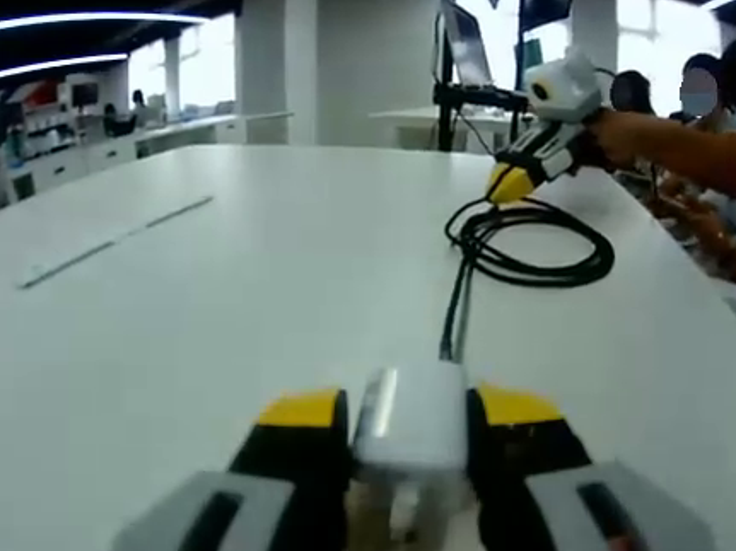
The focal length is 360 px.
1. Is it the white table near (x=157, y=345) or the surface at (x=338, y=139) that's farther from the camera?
the surface at (x=338, y=139)
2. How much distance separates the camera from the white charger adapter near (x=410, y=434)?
about 0.090 metres
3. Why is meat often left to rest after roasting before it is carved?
Resting helps the meat hold on to its juices, so less runs out when it is cut.
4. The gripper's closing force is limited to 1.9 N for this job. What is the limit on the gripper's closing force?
The closing force is limited to 1.9 N.
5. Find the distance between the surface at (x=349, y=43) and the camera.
about 4.307 metres
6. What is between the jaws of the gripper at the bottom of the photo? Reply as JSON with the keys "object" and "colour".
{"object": "block-shaped item with a cable", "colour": "white"}
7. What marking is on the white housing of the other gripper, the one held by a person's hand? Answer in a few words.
a dark round spot
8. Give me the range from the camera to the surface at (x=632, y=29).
about 2.806 metres
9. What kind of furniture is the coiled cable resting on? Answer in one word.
Table
